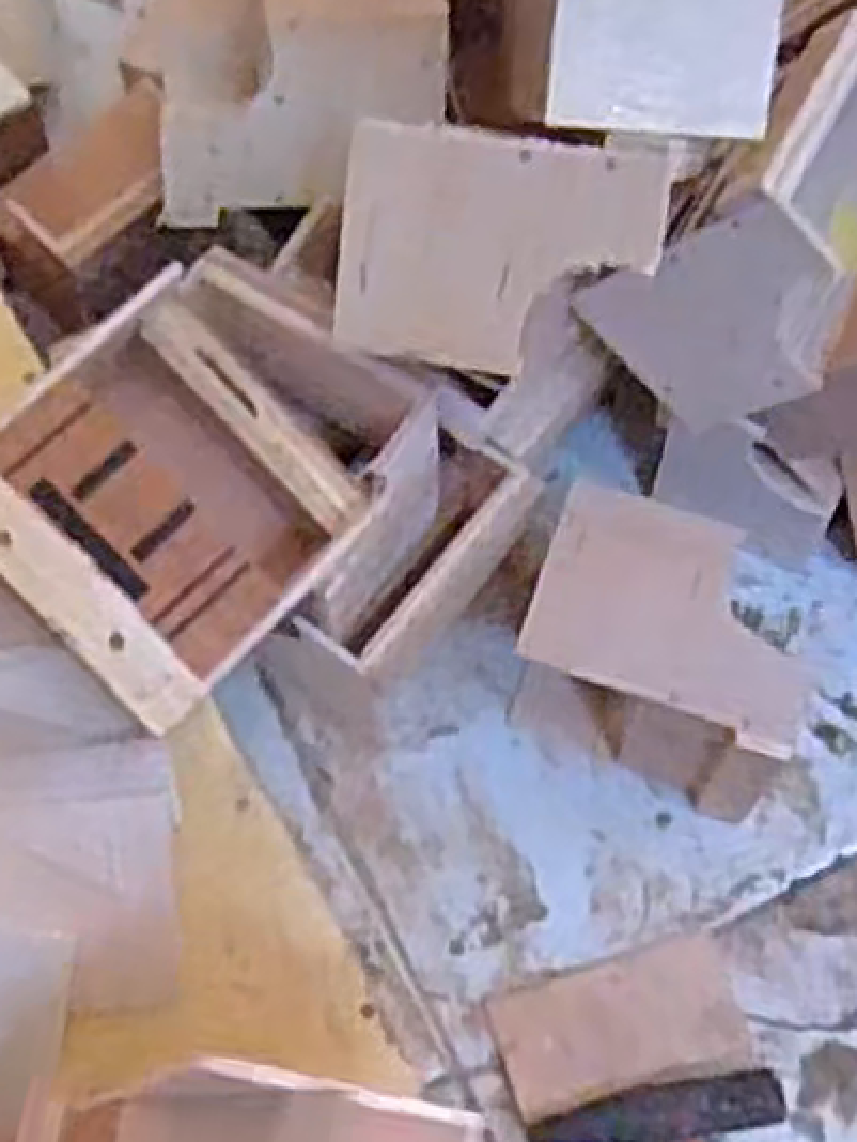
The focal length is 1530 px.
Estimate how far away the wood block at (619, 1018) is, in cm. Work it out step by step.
Opposite edges: (498, 1060), (736, 996)
Physical span ≈ 9.4 cm
Apparent span = √((736 - 498)² + (1060 - 996)²) = 246 px
Depth = focal length × physical span / apparent span = 1530 × 9.4 / 246 = 58.5 cm
